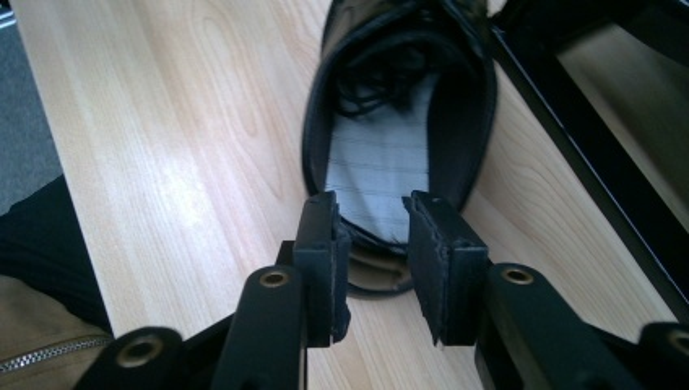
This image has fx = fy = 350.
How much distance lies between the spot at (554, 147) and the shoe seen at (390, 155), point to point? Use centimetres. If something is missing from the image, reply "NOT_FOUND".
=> 11.7cm.
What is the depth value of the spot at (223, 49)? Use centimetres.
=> 25.8cm.
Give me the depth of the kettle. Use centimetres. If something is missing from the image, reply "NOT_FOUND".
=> NOT_FOUND
